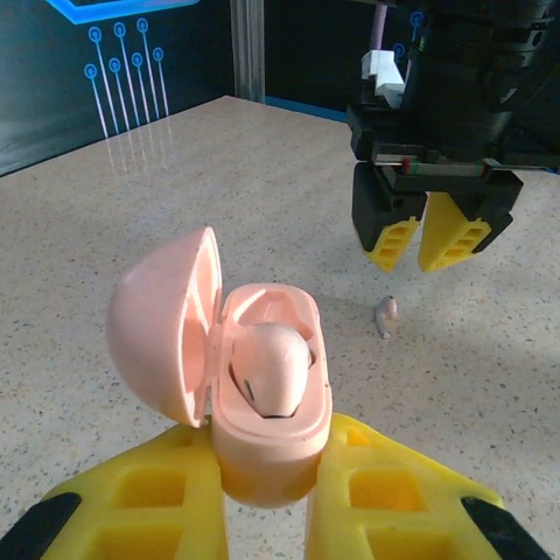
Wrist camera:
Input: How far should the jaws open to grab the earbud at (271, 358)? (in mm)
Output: Approximately 12 mm.
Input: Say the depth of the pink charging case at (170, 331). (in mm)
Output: Approximately 65 mm.
